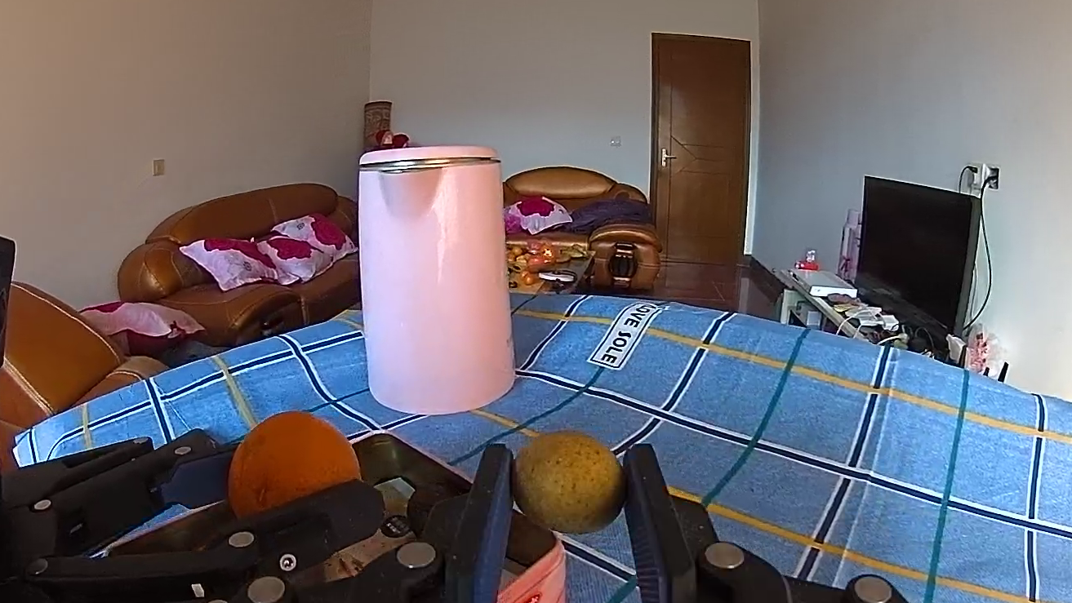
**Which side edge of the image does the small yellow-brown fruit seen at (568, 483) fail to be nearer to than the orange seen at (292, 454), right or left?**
left

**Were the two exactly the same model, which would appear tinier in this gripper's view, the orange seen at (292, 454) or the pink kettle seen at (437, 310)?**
the pink kettle

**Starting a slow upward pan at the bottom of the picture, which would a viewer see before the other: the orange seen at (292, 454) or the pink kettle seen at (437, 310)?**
the orange

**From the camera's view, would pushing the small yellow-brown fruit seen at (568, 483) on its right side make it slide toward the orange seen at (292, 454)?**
yes

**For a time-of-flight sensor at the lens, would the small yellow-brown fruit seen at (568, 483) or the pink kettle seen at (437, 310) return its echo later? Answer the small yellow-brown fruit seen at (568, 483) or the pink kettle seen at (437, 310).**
the pink kettle

